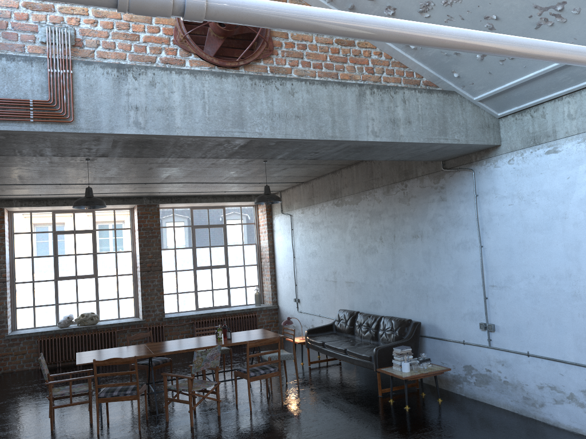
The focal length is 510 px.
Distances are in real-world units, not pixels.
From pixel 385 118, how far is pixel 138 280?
9124 millimetres

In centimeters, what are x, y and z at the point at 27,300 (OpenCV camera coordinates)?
(-643, 198, 1230)

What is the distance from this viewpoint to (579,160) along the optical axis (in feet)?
18.1

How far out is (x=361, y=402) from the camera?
733 cm

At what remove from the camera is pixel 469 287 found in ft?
23.4

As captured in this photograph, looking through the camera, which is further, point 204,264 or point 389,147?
point 204,264

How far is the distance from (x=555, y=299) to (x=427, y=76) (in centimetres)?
303

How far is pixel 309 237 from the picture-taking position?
11.9 meters

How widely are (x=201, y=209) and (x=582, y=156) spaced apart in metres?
10.4

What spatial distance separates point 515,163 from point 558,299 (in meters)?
1.71

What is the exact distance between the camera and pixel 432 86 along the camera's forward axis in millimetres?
6294

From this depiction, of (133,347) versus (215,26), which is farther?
(133,347)

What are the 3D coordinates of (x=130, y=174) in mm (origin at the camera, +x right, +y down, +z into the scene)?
(-3046, -841, 9496)

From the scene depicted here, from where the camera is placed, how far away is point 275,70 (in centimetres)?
547

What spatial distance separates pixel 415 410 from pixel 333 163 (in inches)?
189

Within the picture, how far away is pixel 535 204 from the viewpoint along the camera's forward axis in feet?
19.9

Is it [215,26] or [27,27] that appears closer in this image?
[27,27]

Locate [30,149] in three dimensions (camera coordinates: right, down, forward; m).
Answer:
(-2.61, -0.70, 5.04)

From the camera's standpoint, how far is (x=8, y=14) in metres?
4.49

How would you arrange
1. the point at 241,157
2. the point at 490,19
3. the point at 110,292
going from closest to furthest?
the point at 490,19, the point at 241,157, the point at 110,292

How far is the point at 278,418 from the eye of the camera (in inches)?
270

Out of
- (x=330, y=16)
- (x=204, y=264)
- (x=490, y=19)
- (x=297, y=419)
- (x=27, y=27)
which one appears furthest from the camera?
(x=204, y=264)

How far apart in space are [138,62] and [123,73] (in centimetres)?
24
